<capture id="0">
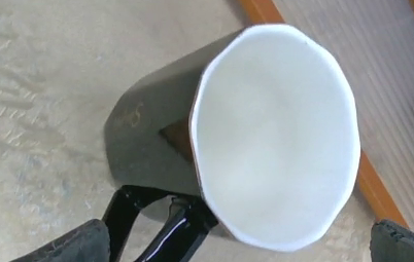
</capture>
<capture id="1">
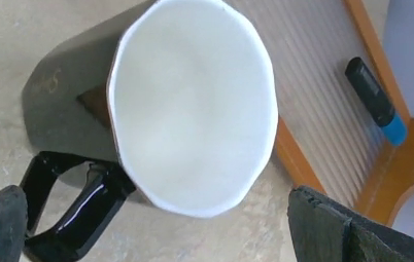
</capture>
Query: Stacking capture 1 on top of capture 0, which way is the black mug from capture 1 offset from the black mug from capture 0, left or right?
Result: left
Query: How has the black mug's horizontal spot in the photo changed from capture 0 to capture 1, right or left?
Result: left
